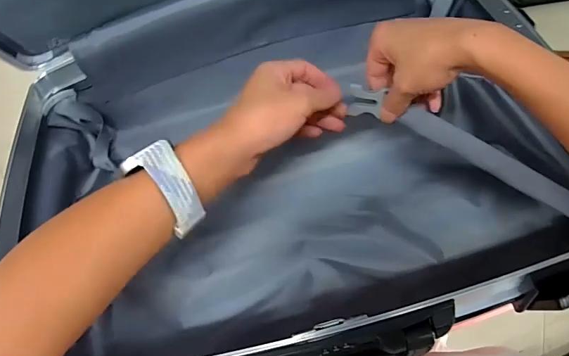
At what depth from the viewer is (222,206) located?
0.511 metres

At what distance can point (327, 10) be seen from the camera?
1.820 feet

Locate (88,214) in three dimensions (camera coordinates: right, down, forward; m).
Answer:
(-0.119, 0.021, 0.244)

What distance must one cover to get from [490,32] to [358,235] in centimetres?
25.5

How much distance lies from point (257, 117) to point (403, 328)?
6.94 inches

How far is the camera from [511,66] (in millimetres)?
252

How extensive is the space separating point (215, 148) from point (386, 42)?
16.2cm

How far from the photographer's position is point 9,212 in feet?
1.332

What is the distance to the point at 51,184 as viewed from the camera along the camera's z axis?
0.501m

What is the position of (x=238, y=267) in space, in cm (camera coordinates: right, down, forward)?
(-4.9, 9.5, 45.5)

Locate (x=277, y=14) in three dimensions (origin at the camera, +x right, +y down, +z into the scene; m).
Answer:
(-0.009, -0.214, 0.540)

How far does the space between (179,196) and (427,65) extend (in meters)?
0.199

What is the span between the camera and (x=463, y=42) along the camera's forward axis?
0.271 m

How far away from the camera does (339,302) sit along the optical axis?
0.421 m

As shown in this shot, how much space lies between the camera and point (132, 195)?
25.7 cm

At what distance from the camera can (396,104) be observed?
1.170 ft

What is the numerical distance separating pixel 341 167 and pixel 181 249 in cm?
20.5
